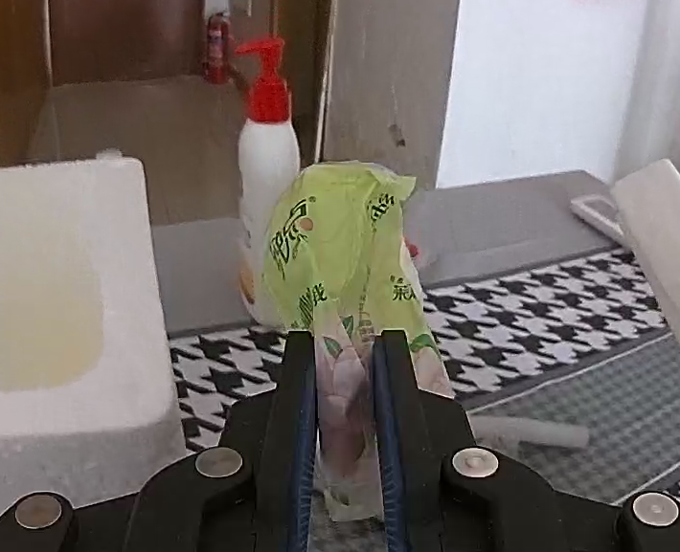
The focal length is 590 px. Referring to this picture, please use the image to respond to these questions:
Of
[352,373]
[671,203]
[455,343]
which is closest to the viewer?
[352,373]

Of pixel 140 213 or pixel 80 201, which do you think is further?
pixel 80 201

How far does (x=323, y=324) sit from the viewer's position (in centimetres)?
11.9

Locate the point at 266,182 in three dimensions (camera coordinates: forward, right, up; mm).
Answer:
(364, -46, 58)

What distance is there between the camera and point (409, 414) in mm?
96

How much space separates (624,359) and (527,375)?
0.087 metres

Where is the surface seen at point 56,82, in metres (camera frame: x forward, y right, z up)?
(3.339, -1.844, 1.195)

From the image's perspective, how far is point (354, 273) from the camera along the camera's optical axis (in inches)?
4.99

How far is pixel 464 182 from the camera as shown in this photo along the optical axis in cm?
161.3

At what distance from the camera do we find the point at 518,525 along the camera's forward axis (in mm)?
70

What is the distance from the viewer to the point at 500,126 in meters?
1.557

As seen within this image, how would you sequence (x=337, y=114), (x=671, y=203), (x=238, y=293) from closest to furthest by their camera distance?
1. (x=671, y=203)
2. (x=238, y=293)
3. (x=337, y=114)

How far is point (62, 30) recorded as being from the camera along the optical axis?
3176 mm

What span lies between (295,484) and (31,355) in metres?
0.246

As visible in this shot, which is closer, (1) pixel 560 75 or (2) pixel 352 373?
(2) pixel 352 373

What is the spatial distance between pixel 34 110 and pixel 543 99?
245.4 centimetres

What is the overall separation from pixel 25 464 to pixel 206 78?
12.458ft

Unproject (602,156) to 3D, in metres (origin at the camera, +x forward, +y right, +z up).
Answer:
(1.783, 0.870, 0.375)

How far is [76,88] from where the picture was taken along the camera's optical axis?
3332 millimetres

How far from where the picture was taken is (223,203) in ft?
7.206

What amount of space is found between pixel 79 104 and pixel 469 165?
8.176ft

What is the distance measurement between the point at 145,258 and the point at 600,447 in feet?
0.964

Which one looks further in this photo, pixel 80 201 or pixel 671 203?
pixel 80 201
